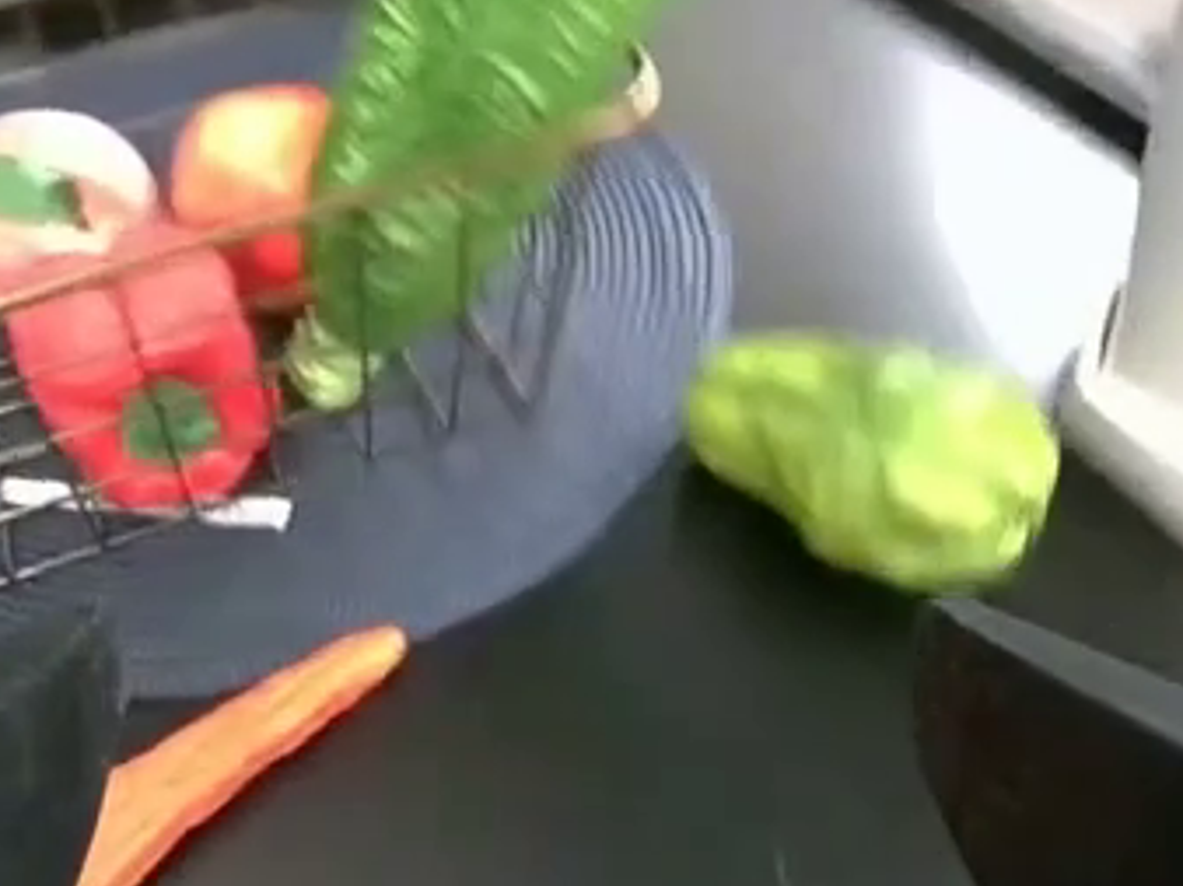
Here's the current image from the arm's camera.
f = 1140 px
estimated width of the yellow-green fruit: 6.0 cm
max dimension of the yellow-green fruit: 9.8 cm
